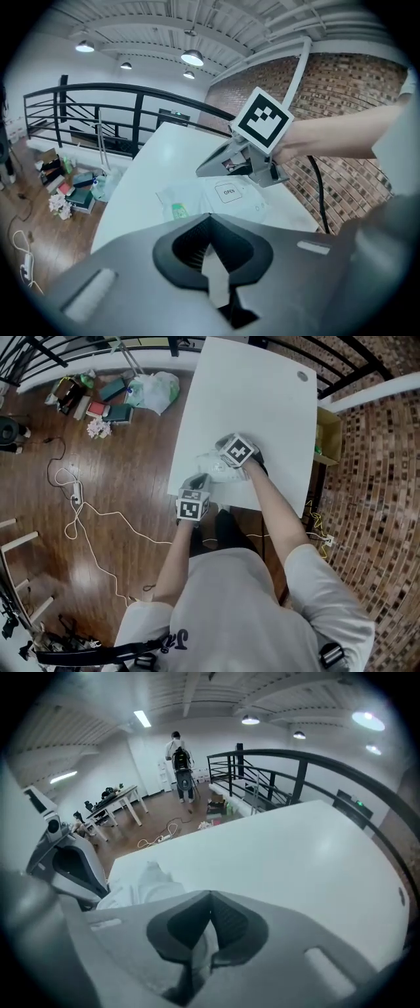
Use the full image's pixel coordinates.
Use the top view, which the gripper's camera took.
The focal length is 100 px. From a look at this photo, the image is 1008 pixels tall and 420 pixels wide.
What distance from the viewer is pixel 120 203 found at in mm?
125

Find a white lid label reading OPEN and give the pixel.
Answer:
(229, 192)

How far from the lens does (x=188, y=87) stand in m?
4.421

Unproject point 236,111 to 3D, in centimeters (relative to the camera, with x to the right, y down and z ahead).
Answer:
(59.9, -125.1, 209.0)

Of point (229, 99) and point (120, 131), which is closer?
point (229, 99)

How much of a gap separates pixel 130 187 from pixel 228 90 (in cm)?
352.8

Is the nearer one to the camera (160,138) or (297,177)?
(160,138)

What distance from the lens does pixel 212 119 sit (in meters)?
3.466

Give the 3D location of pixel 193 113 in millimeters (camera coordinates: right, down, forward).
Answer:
(-954, -3155, 5482)

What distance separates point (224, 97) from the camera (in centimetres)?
282.2

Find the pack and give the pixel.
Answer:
(198, 200)

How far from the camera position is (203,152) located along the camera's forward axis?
0.419m

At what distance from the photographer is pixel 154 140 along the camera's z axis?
1.128 ft

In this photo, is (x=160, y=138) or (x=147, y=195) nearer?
(x=147, y=195)

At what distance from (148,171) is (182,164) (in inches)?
3.95

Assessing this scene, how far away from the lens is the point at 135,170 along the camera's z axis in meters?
0.198

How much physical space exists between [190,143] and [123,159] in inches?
44.26

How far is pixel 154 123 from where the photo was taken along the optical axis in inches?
205.13

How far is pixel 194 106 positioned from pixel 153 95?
0.419 meters

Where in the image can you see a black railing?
[99,99]
